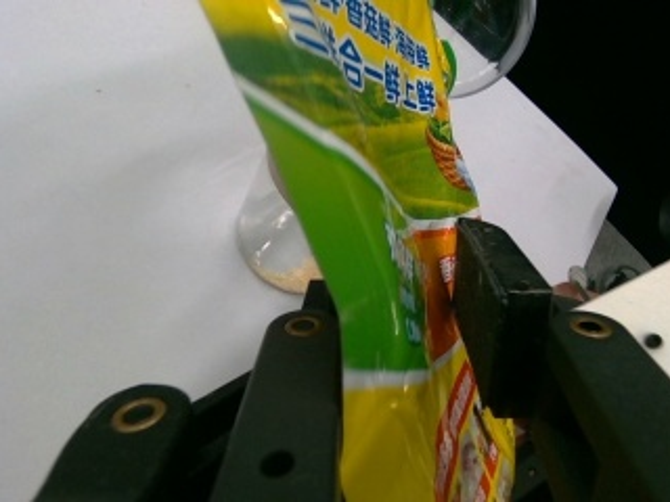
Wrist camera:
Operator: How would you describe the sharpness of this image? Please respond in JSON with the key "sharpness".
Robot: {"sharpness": "somewhat soft and slightly blurred"}
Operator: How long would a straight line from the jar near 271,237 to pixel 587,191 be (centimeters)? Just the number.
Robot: 34.1
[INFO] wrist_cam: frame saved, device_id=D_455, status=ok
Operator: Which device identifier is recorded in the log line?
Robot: D_455
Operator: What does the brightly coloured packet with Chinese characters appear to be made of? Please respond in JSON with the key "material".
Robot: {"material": "flexible plastic film"}
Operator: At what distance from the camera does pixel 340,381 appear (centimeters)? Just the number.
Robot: 6.7
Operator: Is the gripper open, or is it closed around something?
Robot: The gripper is closed around a packet.
